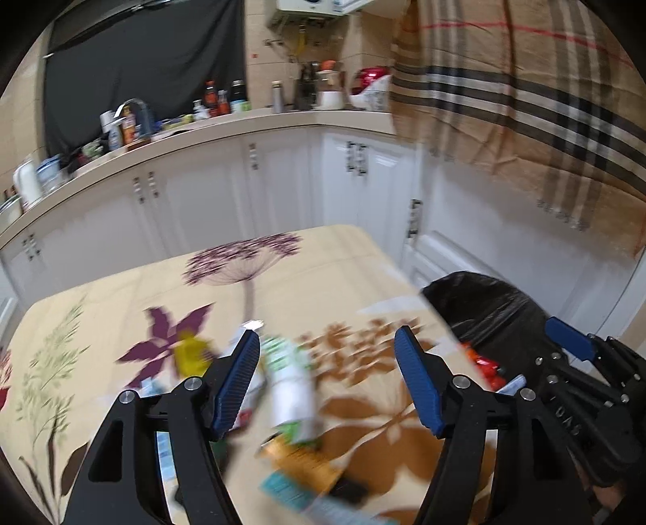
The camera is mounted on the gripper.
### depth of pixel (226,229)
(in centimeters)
About 104.7 cm

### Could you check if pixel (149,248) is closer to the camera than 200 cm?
Yes

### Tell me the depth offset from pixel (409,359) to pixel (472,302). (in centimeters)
About 30.3 cm

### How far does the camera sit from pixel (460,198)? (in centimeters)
About 49.3 cm

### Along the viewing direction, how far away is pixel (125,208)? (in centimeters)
About 74.9 cm

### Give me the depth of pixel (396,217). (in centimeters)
About 72.9 cm

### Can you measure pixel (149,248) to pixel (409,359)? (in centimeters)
About 115.7 cm

